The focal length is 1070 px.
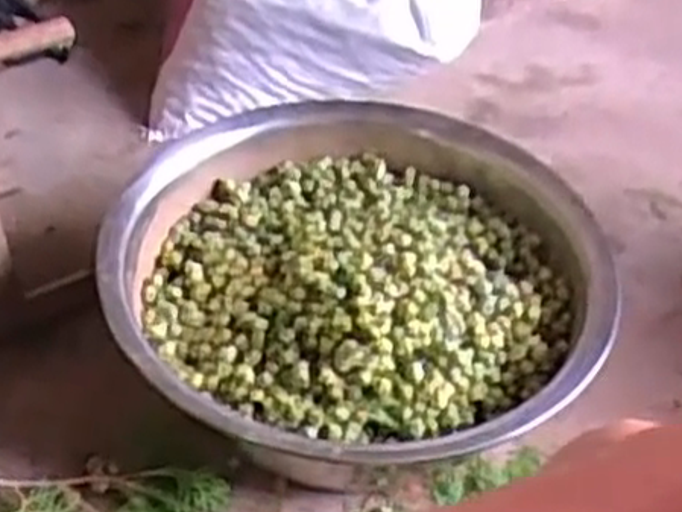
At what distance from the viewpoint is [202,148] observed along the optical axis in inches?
43.11

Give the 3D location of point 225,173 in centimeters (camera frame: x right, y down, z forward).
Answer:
(-12.1, -8.6, 111.6)

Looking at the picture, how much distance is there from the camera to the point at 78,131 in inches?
50.38

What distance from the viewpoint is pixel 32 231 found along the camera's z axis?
3.683ft

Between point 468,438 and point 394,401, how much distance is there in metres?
0.076

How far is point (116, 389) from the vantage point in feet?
3.481

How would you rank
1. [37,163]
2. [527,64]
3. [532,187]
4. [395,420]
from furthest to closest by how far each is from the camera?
[527,64] > [37,163] > [532,187] > [395,420]

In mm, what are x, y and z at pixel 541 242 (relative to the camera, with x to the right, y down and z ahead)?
(191, -13, 1054)

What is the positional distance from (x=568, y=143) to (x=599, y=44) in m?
0.251

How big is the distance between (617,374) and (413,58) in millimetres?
457

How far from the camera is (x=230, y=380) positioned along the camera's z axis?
2.987 ft

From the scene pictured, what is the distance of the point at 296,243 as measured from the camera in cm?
99.5

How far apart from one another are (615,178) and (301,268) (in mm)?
493

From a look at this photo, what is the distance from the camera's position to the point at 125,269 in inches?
38.69

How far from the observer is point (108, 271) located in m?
0.928

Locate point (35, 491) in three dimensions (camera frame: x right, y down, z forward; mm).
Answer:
(-246, 191, 844)

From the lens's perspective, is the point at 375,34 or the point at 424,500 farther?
the point at 375,34

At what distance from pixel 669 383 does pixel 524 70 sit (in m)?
0.520

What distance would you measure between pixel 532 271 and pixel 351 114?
250mm

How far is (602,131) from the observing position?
135.4cm

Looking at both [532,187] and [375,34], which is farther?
[375,34]

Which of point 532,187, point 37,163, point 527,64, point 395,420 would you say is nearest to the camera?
point 395,420

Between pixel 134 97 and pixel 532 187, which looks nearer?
pixel 532 187
